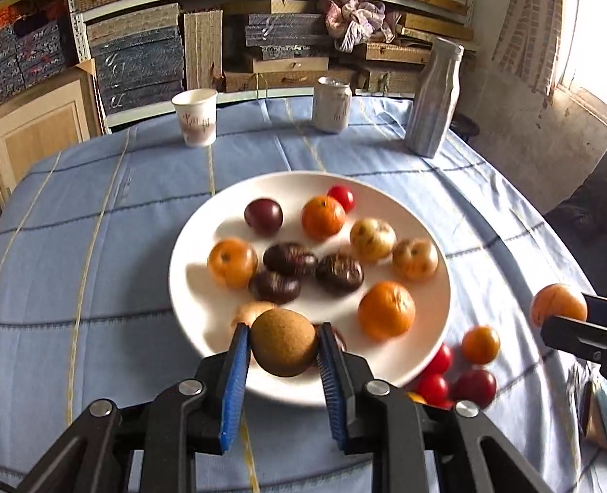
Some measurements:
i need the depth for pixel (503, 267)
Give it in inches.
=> I'd say 12.3 inches.
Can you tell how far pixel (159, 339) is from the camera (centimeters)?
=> Maybe 22.6 centimeters.
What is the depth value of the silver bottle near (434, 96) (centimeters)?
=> About 39.9 centimeters from the camera.
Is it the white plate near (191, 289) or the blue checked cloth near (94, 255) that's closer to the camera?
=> The white plate sits closer.
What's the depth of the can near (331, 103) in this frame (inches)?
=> It's 17.6 inches away.
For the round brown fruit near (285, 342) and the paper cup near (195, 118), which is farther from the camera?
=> The paper cup is the more distant one.
